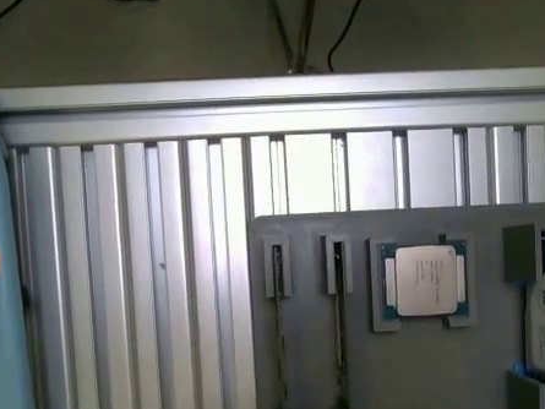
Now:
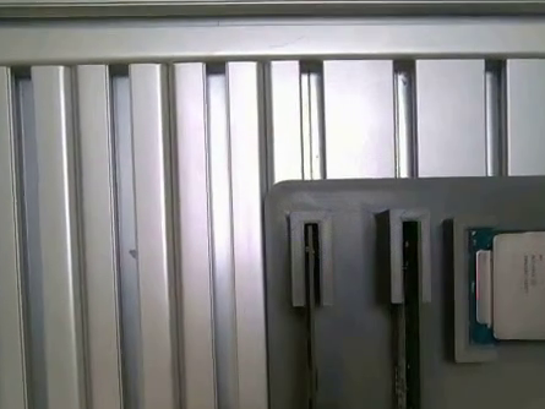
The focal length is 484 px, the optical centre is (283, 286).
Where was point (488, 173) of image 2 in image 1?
[397, 206]
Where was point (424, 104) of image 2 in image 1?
[352, 162]
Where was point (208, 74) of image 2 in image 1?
[209, 146]
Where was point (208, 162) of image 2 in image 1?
[210, 204]
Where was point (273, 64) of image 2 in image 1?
[252, 138]
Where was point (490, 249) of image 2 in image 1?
[394, 257]
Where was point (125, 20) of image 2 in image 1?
[153, 112]
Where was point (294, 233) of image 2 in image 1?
[266, 251]
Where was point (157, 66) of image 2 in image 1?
[175, 143]
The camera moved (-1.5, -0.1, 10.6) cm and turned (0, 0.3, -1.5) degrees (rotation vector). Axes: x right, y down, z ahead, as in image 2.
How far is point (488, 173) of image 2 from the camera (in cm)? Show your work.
In image 1: (397, 206)
Lens distortion: small
Without the rotation = (397, 206) rotated by (0, -0.3, 1.5) degrees = (396, 209)
Parallax in x = 396 - 488 = -92 px
Pixels from centre = 396 - 283 = 113 px
Depth = (focal length * move right - pixels from centre * move ahead) / parallax = (484 * (-1.5) - 113 * 10.6) / (-92) = (-726 - 1197.8) / (-92) = -1923.8 / (-92) = 20.9 cm
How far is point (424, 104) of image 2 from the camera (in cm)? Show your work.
In image 1: (352, 162)
Lens distortion: small
Without the rotation = (352, 162) rotated by (0, -0.3, 1.5) degrees = (353, 164)
Parallax in x = 353 - 424 = -71 px
Pixels from centre = 353 - 283 = 70 px
Depth = (focal length * move right - pixels from centre * move ahead) / parallax = (484 * (-1.5) - 70 * 10.6) / (-71) = (-726 - 742) / (-71) = -1468 / (-71) = 20.7 cm
